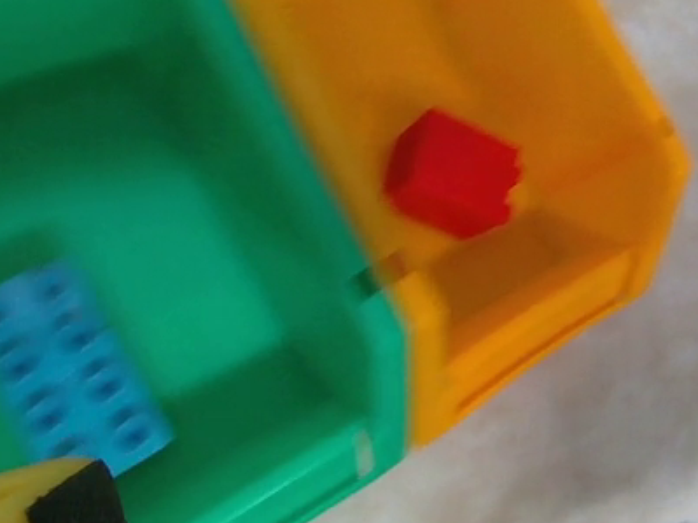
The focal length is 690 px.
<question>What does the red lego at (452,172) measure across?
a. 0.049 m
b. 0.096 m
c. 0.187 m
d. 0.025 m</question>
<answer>a</answer>
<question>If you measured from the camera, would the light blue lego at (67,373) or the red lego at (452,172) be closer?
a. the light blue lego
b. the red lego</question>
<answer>a</answer>
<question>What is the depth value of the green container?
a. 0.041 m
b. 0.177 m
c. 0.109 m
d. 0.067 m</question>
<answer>b</answer>
